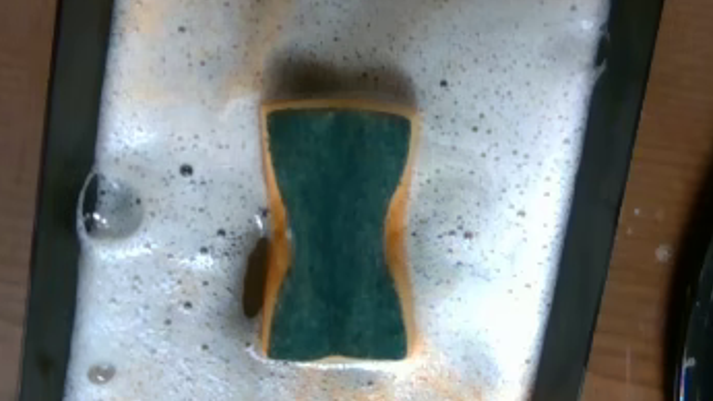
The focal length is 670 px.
1. What is the distance between the camera and the green sponge @ 335,228, in m? Leave out the unit.
0.227
2. What's the depth to pixel 501,79, in m? Leave out the unit.
0.248
3. Estimate depth: the foamy metal pan @ 54,145. Measure in m. Leave out the unit.
0.244
4. What is the depth value of pixel 693,397, in m? Leave out the unit.
0.265
5. How far does the camera sit from pixel 389,81, in m? Leave out the unit.
0.247
6. Please tell me the depth of pixel 652,333 as seen from the camera. Measure in m. Leave out the unit.
0.272
